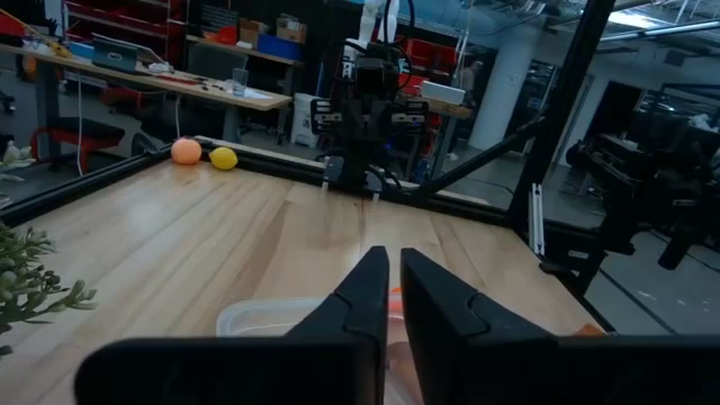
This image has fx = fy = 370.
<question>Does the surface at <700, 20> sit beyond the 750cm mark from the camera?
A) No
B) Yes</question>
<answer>A</answer>
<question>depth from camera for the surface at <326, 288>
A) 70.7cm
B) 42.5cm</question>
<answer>B</answer>
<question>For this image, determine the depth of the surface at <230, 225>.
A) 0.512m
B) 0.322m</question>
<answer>A</answer>
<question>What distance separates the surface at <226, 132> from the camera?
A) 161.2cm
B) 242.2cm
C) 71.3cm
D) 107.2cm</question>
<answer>B</answer>
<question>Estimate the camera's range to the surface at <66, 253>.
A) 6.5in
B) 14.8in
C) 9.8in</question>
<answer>B</answer>
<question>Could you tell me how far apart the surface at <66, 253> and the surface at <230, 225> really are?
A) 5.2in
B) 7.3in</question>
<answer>B</answer>
